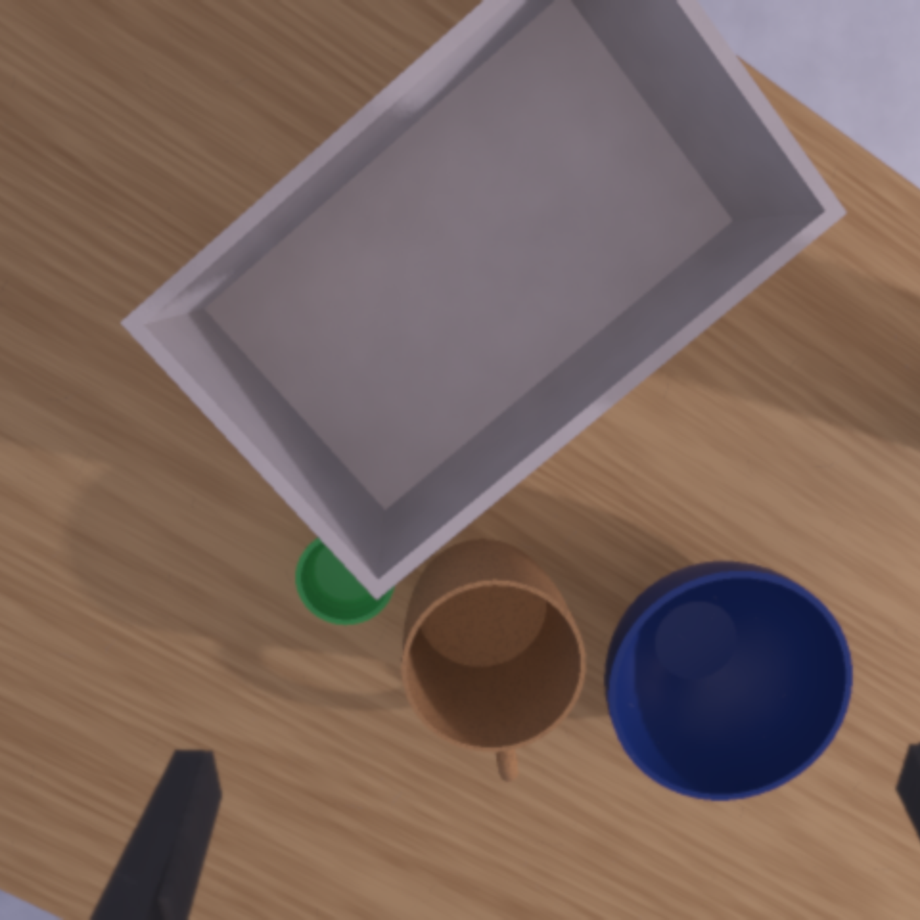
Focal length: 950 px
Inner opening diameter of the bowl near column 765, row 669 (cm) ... 11.8 cm
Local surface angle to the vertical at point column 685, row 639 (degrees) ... 90°
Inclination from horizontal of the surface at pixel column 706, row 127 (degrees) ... 90°
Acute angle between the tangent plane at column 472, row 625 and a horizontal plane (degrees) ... 0°
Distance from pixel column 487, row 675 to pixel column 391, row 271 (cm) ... 22.6 cm
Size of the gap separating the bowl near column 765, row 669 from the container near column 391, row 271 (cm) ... 10.5 cm
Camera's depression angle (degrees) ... 77°
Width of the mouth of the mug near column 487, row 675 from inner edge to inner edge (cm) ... 8.3 cm
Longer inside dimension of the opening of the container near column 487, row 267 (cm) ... 23.6 cm
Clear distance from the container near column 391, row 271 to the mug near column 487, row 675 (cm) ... 2.7 cm
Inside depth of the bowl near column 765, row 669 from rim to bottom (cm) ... 6.2 cm
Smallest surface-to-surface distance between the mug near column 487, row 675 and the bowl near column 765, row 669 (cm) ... 1.8 cm
